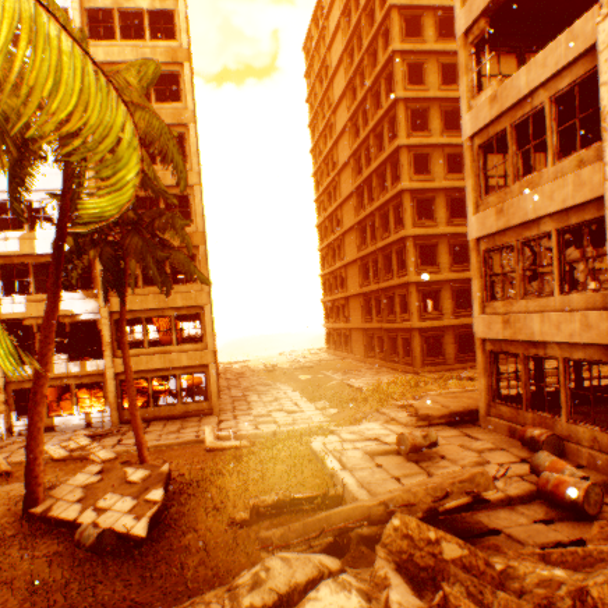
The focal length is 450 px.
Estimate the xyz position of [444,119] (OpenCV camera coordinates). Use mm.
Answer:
(10319, -13582, 35021)

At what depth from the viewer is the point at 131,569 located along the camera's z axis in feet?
27.6

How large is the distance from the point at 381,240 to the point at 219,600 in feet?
103

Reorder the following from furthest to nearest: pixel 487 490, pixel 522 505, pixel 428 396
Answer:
1. pixel 428 396
2. pixel 522 505
3. pixel 487 490

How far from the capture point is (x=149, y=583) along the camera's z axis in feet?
26.0

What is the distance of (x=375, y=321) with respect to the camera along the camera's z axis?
124 ft

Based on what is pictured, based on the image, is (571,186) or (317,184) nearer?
(571,186)

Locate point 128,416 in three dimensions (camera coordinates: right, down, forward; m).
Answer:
(-8.79, 5.66, 21.53)

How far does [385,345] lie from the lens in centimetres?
3545

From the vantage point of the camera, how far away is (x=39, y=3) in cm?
304

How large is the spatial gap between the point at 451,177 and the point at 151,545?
29486 millimetres

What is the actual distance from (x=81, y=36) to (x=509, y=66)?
31320mm

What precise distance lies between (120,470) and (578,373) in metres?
14.2

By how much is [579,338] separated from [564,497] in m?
3.76

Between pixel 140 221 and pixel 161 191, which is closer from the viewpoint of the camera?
pixel 161 191

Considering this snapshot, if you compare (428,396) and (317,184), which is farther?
(317,184)

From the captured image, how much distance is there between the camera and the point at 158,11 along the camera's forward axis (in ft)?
75.3

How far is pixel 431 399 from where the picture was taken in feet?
52.8

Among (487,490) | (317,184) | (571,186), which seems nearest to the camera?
(487,490)

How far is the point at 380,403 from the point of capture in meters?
19.3

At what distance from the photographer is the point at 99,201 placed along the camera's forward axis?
3.13 m

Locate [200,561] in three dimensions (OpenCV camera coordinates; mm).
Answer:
(-2048, 5060, 8283)

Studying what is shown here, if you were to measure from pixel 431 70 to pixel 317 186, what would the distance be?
2435cm
